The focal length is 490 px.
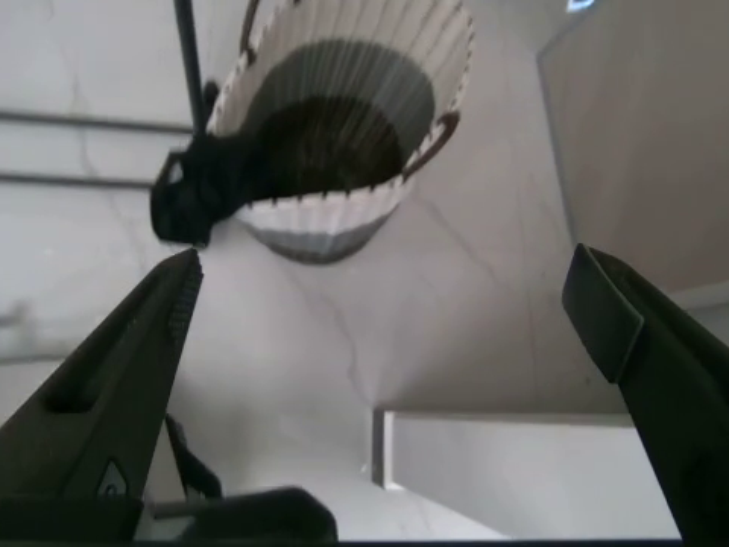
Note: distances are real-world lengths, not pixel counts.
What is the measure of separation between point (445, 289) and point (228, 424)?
1.891ft

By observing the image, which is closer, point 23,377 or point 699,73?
point 23,377

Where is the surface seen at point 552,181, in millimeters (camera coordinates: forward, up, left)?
(1346, 249, -507)

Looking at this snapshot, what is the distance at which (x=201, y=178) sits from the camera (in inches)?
24.84

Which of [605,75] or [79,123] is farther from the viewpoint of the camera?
[605,75]

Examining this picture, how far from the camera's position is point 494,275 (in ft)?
4.029

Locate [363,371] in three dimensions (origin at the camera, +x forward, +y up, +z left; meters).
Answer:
(1.085, -0.216, 0.003)

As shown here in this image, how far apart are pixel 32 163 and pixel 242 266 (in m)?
0.495

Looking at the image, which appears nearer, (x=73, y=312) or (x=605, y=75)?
(x=73, y=312)

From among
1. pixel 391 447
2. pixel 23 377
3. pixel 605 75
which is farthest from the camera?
pixel 605 75

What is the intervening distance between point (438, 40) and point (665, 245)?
0.651 meters

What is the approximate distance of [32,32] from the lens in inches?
42.71

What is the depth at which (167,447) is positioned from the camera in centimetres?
74.3

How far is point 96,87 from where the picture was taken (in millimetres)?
1092

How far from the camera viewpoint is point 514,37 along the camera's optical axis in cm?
144.5

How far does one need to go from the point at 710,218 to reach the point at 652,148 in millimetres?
211

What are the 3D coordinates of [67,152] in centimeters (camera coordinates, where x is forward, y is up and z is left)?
(103.8, 26.2, 64.6)

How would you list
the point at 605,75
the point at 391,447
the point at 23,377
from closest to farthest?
the point at 23,377 < the point at 391,447 < the point at 605,75

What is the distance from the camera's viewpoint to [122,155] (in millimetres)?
1067

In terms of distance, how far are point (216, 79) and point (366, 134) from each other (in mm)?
397

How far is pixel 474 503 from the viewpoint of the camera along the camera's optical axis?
2.093 ft

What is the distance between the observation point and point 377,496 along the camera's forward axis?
102.7 centimetres

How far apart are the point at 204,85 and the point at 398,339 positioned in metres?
0.756
